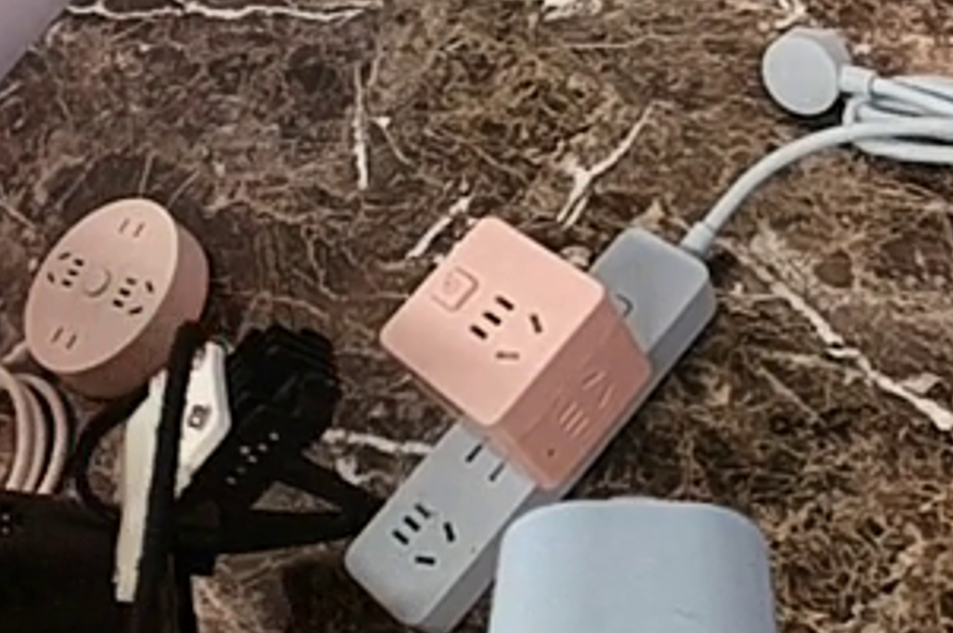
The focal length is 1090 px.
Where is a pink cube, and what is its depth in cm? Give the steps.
Position in the image: (514, 337)
Opposite edges: (438, 270), (612, 426)
Span in pixels = sqrt((612 - 438)^2 + (426 - 270)^2) = 234 px
Real span ≈ 8.0 cm
Depth = focal length * real span / span in pixels = 1090 * 8.0 / 234 = 37.3 cm
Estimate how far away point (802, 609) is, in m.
0.35
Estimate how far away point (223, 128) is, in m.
0.58
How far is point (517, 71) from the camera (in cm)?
53.6
